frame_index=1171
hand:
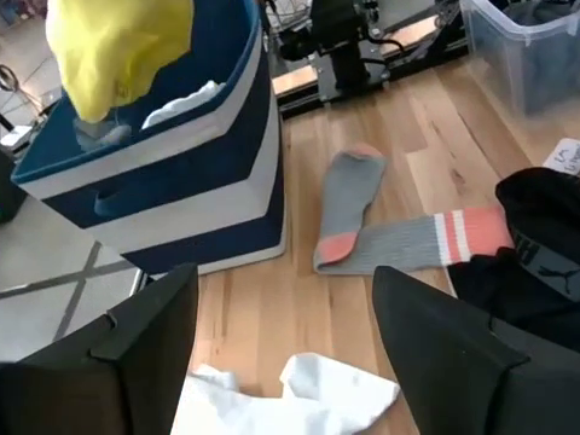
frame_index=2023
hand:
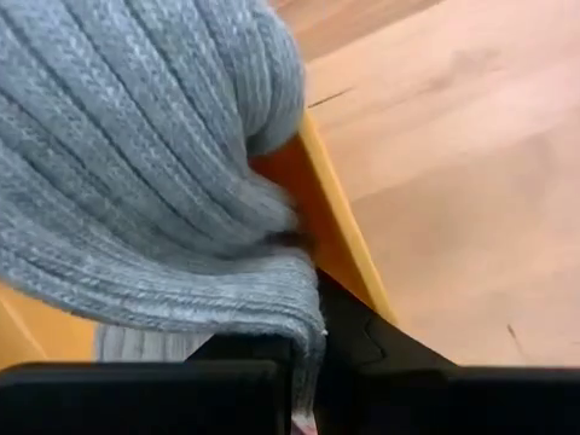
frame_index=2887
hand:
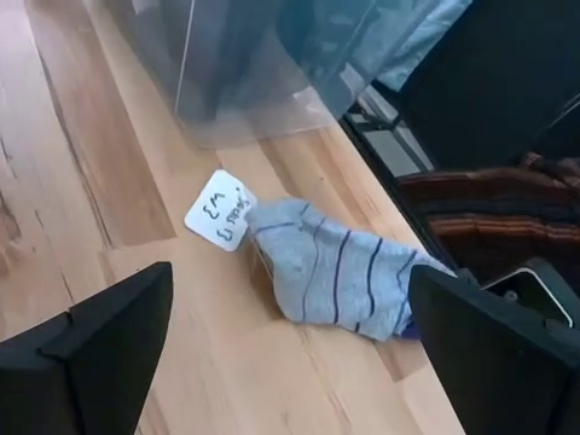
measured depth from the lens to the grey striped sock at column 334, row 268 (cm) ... 25.1
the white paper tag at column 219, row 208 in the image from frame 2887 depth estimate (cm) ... 25.5
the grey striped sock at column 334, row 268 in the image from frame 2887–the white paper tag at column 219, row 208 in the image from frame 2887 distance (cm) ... 8.4
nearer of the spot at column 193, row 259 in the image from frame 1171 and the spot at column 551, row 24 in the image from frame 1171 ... spot at column 551, row 24 in the image from frame 1171
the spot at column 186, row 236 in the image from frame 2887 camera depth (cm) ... 23.4
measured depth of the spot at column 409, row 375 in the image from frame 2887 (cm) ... 24.8
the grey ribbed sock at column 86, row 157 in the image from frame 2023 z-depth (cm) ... 6.7
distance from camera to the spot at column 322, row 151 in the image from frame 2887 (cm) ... 34.2
